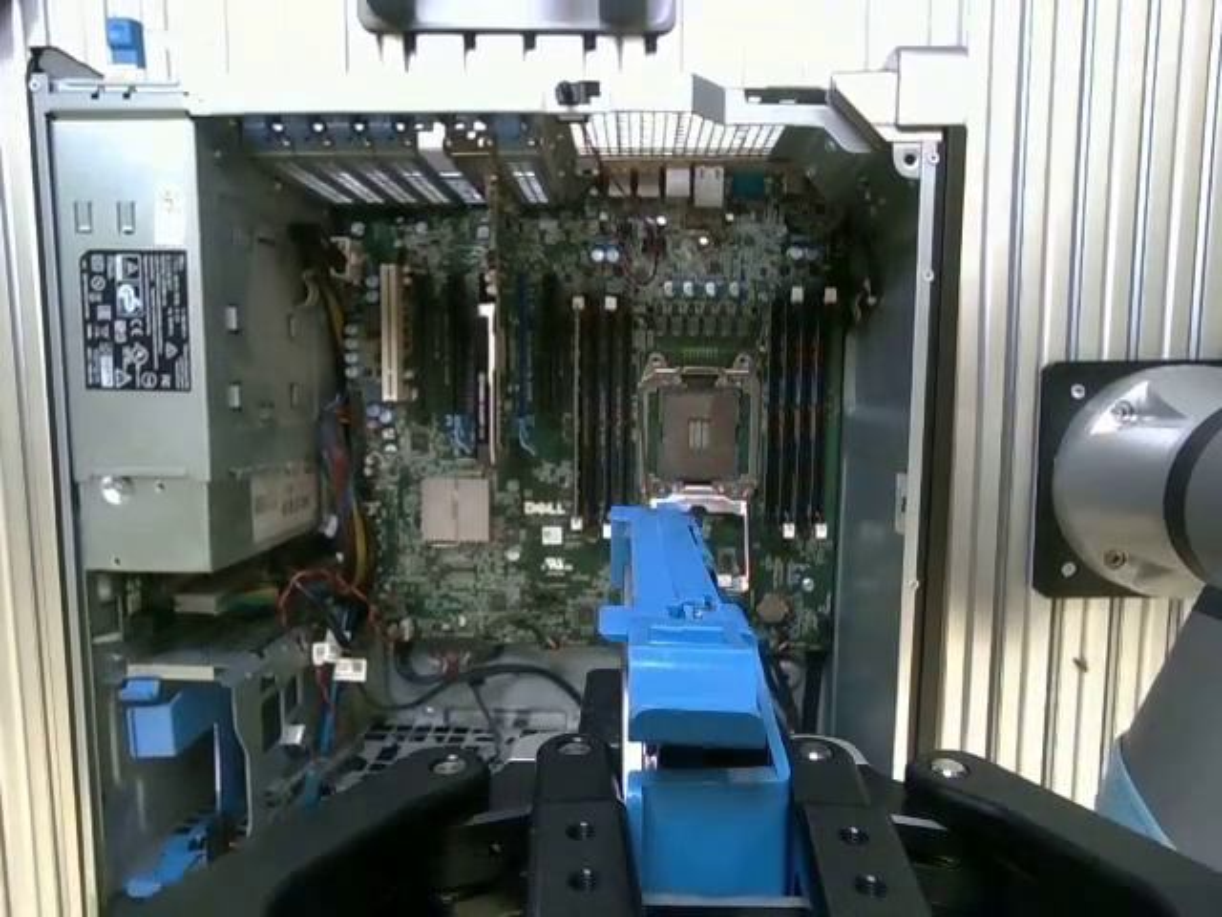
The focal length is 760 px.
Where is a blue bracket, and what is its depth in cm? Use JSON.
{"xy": [711, 826], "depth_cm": 10.4}
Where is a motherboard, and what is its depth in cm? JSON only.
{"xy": [554, 367], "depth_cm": 48.9}
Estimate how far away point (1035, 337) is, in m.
0.50
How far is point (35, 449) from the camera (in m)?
0.53
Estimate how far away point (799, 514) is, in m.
0.49
